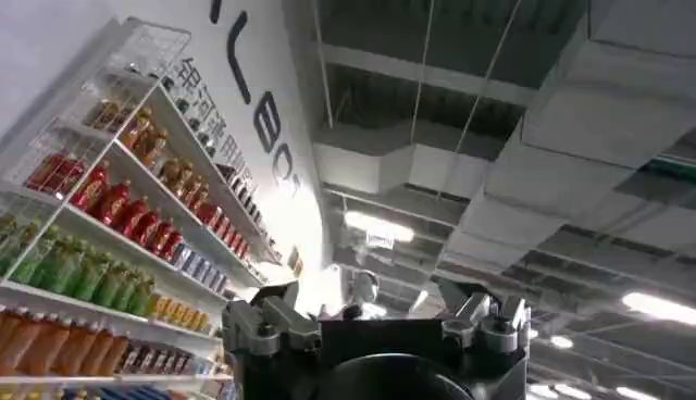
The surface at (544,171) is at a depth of 11.9 ft.
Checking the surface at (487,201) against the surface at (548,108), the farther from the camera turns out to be the surface at (487,201).
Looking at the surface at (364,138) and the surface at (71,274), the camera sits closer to the surface at (71,274).
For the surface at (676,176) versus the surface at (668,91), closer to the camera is the surface at (668,91).
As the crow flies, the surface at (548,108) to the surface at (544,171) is 2.9 ft.
